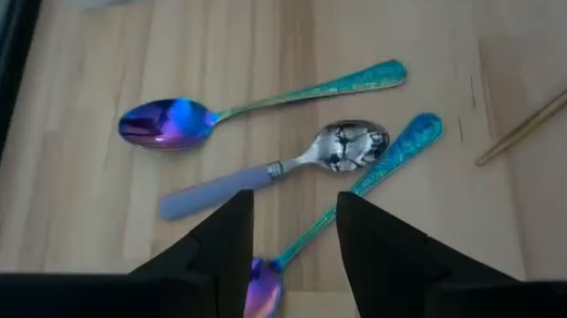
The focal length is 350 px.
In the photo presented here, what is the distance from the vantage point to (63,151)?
0.933ft

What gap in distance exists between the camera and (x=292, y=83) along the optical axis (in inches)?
10.27

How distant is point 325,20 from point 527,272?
211mm

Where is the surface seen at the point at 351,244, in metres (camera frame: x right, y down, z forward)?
(0.018, 0.022, 0.093)

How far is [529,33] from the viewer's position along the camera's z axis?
0.779 ft

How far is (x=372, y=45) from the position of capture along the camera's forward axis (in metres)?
0.257

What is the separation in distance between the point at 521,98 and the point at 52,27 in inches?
15.72

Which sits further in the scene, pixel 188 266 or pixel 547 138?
pixel 547 138

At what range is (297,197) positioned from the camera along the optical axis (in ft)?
0.777

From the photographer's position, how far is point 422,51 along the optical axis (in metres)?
0.249

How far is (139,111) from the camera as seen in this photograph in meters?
0.249

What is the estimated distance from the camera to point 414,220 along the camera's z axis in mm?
219

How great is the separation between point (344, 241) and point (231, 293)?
0.131ft

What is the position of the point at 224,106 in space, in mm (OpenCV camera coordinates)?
(-46, -40, 267)

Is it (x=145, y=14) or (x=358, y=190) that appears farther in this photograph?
(x=145, y=14)

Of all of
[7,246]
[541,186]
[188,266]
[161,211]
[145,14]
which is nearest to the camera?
[188,266]

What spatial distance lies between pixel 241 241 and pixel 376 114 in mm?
186
